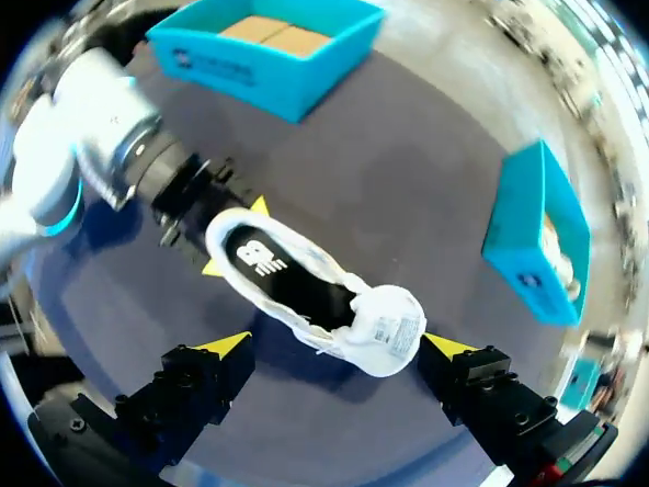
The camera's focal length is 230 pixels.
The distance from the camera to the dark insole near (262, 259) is 27.2cm.
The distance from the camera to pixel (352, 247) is 33.4cm.
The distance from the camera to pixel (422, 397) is 32.2cm.
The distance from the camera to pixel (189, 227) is 29.8cm.
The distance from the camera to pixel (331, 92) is 36.6cm.
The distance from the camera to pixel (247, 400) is 27.7cm.
